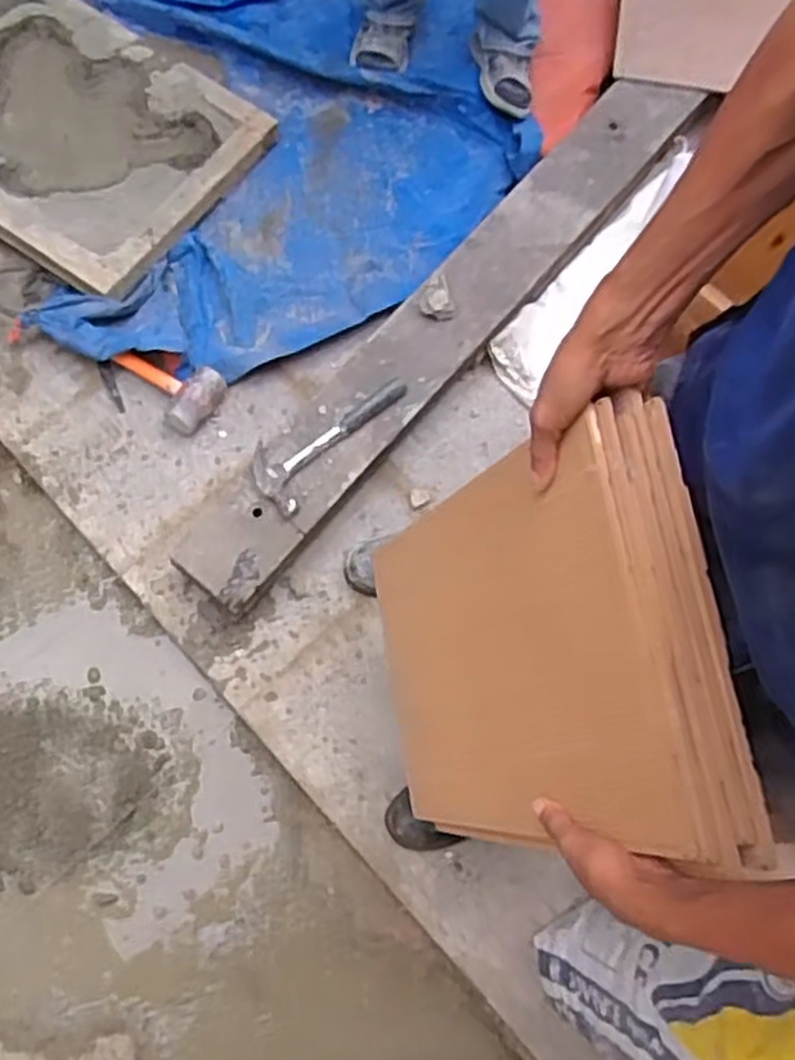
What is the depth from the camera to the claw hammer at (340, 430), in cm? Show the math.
Opposite edges: (402, 381), (280, 515)
Real span across the line of sight ≈ 28.6 cm
Apparent span = √((402 − 280)² + (515 − 381)²) = 181 px
Focal length ≈ 840 px
Depth = focal length × real span / apparent span = 840 × 28.6 / 181 = 132.7 cm
